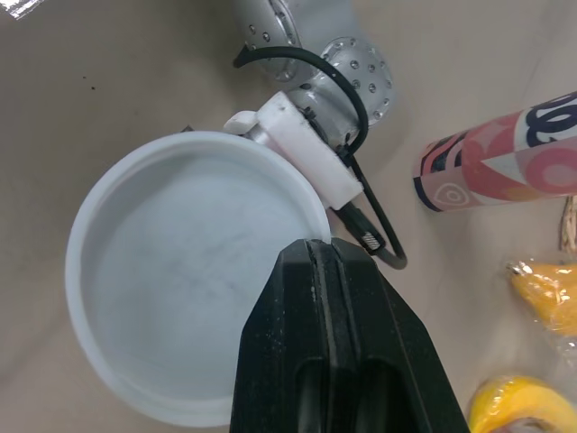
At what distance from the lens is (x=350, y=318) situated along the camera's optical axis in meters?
0.062

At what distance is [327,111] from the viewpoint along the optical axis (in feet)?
0.618

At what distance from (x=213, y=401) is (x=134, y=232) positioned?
0.050m

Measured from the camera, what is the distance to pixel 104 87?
0.668 feet

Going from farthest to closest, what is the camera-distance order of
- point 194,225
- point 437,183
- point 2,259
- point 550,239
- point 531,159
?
point 550,239 → point 437,183 → point 531,159 → point 2,259 → point 194,225

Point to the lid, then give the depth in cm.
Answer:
(188,271), 10.3 cm

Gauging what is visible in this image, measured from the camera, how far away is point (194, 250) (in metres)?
0.104

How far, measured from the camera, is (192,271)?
4.08 inches

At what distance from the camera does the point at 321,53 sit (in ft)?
0.640

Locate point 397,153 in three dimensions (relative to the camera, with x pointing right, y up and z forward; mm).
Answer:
(89, 53, 297)

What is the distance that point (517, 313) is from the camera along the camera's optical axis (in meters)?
0.346

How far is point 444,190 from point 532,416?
0.221 meters

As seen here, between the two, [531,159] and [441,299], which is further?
[441,299]

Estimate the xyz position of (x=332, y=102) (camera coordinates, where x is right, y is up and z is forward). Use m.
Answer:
(0.022, 0.061, 0.188)

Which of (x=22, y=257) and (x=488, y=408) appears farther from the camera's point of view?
(x=488, y=408)

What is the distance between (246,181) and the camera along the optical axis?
10.4 centimetres

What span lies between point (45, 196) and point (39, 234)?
0.79 inches

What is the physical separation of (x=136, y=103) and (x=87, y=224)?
5.90 inches
